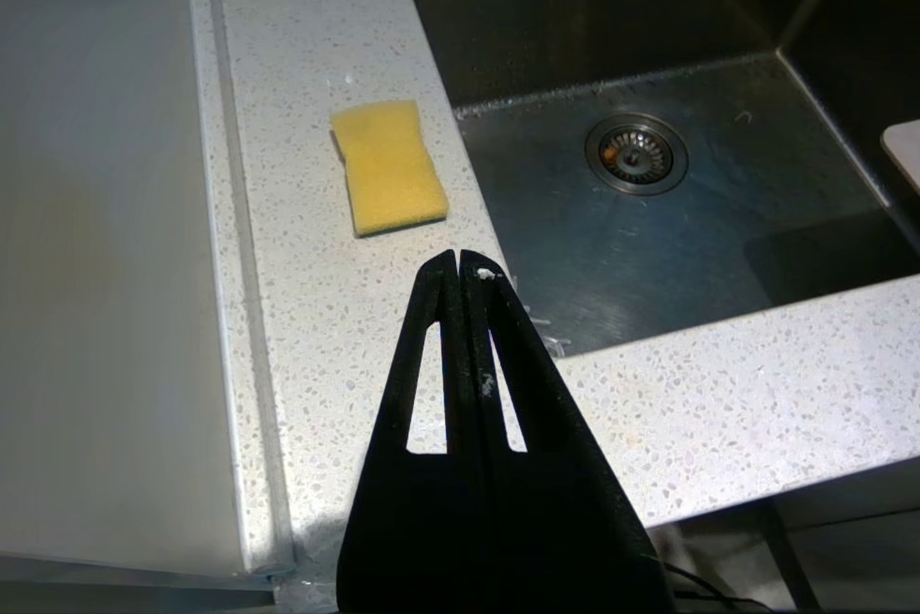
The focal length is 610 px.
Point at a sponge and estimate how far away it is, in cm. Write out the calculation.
Pixel: (388, 166)
Opposite edges: (345, 176), (430, 155)
Apparent size = √((430 - 345)² + (176 - 155)²) = 88 px
Actual size ≈ 5.7 cm
Depth = focal length · actual size / apparent size = 610 · 5.7 / 88 = 39.5 cm
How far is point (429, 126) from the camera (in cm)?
43.9
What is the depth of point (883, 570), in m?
0.83
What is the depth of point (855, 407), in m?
0.34
